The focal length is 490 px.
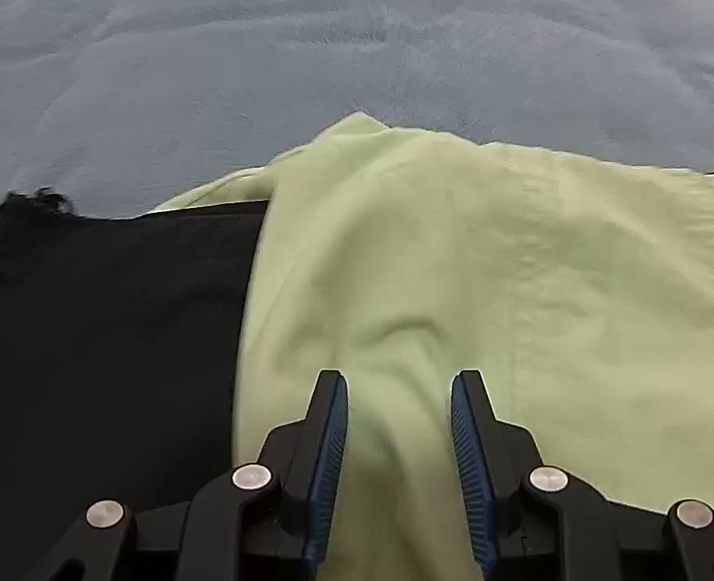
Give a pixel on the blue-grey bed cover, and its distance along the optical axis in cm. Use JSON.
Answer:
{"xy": [395, 28], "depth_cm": 28.1}

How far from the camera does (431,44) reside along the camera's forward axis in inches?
10.60

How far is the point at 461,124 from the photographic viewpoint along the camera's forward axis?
226 millimetres

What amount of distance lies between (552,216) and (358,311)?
0.236 feet

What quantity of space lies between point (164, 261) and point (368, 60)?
6.65 inches

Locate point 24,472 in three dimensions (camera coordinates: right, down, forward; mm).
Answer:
(-112, 62, 127)

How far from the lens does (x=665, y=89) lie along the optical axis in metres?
0.242

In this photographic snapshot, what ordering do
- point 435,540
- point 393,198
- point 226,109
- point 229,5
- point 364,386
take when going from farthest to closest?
point 229,5 > point 226,109 > point 393,198 > point 364,386 > point 435,540

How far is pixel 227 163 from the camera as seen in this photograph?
220 mm

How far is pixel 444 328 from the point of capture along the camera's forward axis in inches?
5.39

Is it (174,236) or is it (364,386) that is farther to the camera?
(174,236)

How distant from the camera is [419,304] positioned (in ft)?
0.455

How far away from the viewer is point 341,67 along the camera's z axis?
0.848 feet

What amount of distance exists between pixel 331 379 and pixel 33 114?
30.8 cm

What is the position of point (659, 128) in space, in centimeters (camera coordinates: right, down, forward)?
(16.7, -8.9, 22.2)

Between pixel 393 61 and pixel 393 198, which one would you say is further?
pixel 393 61

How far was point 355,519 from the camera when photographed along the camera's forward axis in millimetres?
112

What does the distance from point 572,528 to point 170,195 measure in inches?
8.16
